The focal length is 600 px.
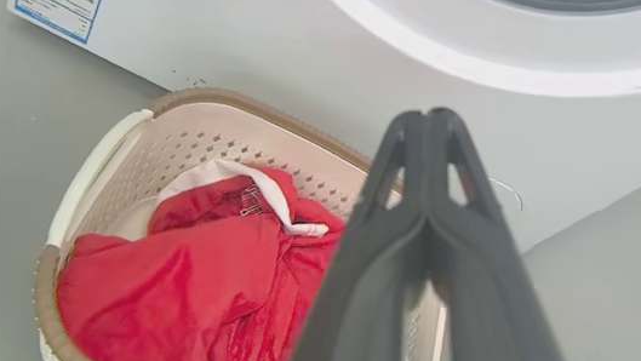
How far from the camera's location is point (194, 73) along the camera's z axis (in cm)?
59.6

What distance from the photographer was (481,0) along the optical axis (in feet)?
1.506

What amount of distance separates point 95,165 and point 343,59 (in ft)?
0.714

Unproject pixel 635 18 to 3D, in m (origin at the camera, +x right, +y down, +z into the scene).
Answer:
(0.253, -0.129, 0.435)

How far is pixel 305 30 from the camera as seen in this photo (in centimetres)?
51.3

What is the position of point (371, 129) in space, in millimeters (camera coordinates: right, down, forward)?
(49, -51, 594)

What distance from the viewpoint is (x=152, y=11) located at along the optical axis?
0.549 m

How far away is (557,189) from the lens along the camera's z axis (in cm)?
60.2

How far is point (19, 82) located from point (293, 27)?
0.267 metres

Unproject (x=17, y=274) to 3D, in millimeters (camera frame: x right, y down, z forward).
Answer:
(-231, 69, 534)

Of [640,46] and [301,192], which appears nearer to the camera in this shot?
[640,46]

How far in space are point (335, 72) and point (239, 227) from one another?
6.19 inches

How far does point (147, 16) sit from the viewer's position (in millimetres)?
555

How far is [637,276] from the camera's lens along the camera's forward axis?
87.4cm

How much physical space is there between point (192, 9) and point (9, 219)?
0.735 ft

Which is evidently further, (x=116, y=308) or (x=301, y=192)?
(x=301, y=192)

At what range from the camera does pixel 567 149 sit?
54.9 centimetres

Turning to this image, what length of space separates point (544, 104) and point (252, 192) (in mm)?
273

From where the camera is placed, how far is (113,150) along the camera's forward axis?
16.87 inches

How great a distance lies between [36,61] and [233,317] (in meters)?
0.336

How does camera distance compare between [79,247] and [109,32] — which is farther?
[109,32]
